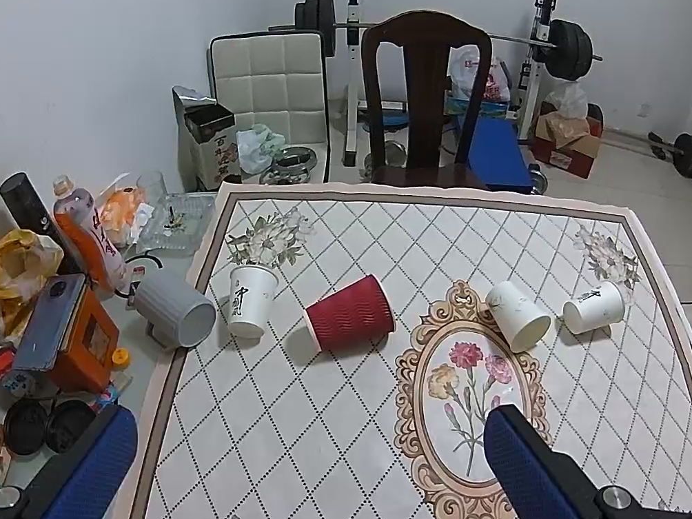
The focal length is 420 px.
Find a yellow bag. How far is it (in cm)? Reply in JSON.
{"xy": [3, 280], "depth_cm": 48.8}
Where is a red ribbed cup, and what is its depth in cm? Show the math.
Position in the image: (356, 315)
Opposite edges: (311, 335), (387, 300)
Size in the image = √((387 - 311)² + (335 - 300)²) = 84 px
Real size ≈ 10.8 cm
Depth = focal length · real size / size in the image = 420 · 10.8 / 84 = 54.0 cm
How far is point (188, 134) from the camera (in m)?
1.18
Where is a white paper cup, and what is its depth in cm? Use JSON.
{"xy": [517, 315], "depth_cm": 52.7}
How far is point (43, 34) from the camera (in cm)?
53.7
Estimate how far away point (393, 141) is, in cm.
200.7
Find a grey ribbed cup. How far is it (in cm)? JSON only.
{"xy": [180, 315], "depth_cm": 55.1}
